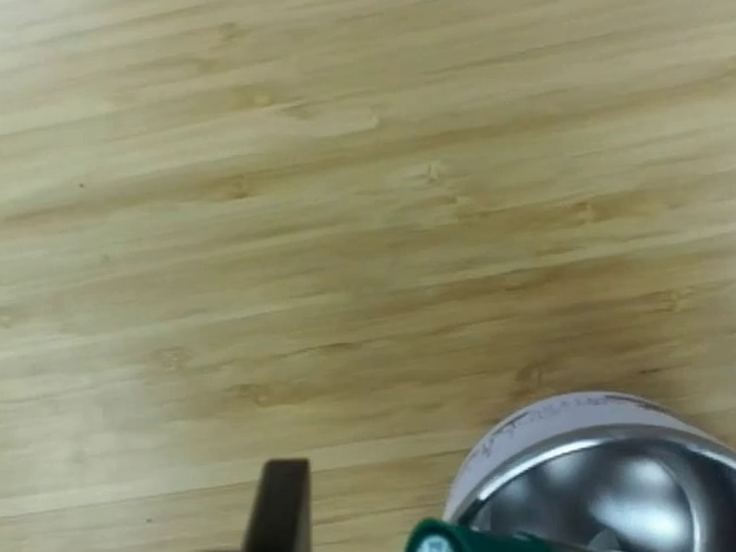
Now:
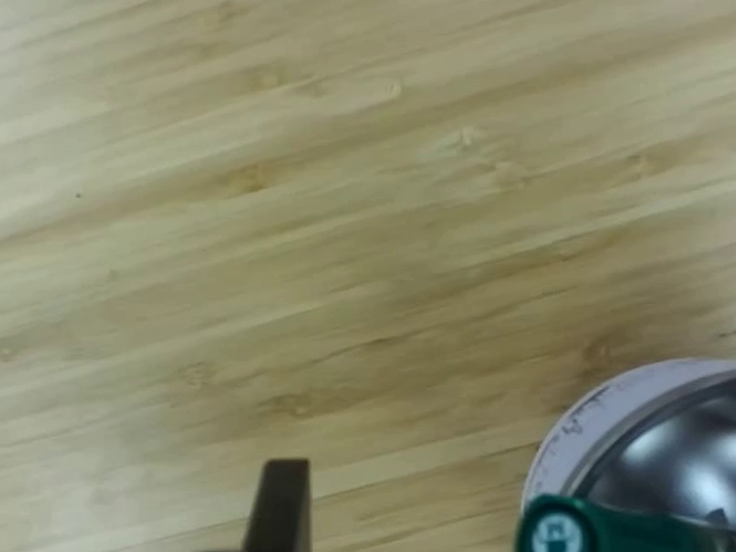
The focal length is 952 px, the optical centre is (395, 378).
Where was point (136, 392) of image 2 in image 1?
[118, 368]
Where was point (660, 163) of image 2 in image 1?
[602, 212]
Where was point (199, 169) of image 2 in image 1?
[191, 173]
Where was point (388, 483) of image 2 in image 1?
[334, 472]
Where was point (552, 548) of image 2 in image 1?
out of view
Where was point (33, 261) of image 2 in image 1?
[35, 240]
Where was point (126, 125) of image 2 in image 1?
[129, 126]
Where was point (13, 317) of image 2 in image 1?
[14, 289]
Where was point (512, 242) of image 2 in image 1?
[463, 269]
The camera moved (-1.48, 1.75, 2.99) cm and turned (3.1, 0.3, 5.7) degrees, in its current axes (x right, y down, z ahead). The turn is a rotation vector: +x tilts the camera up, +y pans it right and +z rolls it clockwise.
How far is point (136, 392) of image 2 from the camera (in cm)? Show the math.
In image 1: (118, 368)
Lens distortion: small
Without the rotation = (118, 368) rotated by (-3.1, -0.3, -5.7) degrees = (115, 447)
Parallax in y = 447 − 392 = 55 px
Pixels from centre = 447 − 378 = 69 px
Depth = (focal length × move down − pixels from centre × move ahead) / parallax = (952 × 1.75 − 69 × 2.99) / 55 = (1666 − 206.31) / 55 = 1459.69 / 55 = 26.5 cm
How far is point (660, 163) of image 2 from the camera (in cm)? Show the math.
In image 1: (602, 212)
Lens distortion: small
Without the rotation = (602, 212) rotated by (-3.1, -0.3, -5.7) degrees = (580, 245)
Parallax in y = 245 − 163 = 82 px
Pixels from centre = 245 − 378 = -133 px
Depth = (focal length × move down − pixels from centre × move ahead) / parallax = (952 × 1.75 − (-133) × 2.99) / 82 = (1666 − (-397.67)) / 82 = 2063.67 / 82 = 25.2 cm
